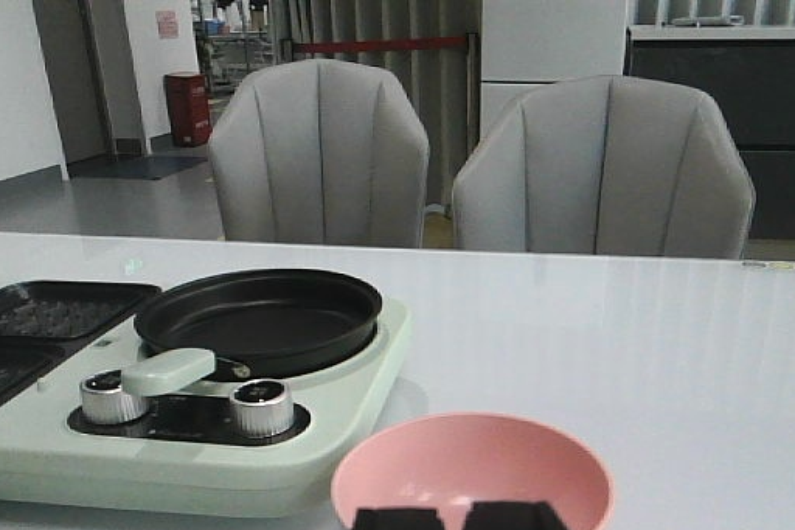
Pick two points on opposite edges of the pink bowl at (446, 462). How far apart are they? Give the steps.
Actual span ≈ 13.2 cm
Edges: (331, 491), (608, 475)
Span in the image = √((608 - 331)² + (491 - 475)²) = 277 px
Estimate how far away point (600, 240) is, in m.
1.34
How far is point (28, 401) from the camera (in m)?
0.44
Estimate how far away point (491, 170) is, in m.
1.29
